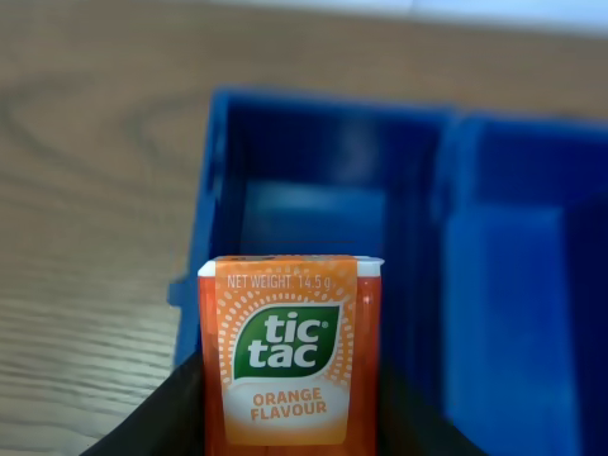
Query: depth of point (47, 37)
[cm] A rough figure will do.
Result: 25 centimeters.
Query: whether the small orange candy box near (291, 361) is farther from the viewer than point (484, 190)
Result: No.
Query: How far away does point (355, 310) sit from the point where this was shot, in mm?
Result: 71 millimeters.
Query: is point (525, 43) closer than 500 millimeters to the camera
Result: Yes.
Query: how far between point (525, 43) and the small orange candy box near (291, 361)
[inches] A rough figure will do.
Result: 12 inches.
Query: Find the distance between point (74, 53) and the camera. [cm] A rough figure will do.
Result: 25 centimeters.
